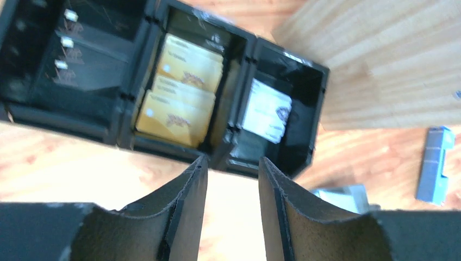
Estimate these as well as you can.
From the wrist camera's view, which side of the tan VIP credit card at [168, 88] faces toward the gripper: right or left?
Right.
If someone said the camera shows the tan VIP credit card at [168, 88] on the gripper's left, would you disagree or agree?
Agree.
